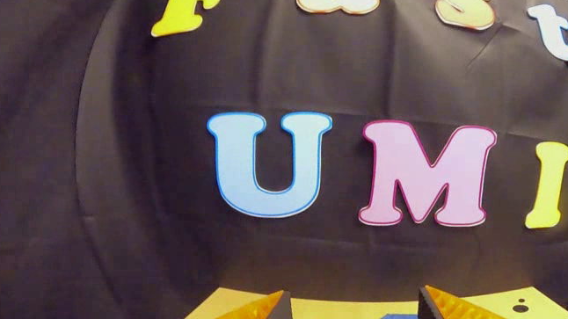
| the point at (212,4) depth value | 30.0 inches |
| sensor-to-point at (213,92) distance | 30.0 inches |
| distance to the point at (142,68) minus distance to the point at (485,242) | 7.6 inches |
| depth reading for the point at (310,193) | 28.7 inches |
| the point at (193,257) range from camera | 32.4 inches |
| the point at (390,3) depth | 26.7 inches |
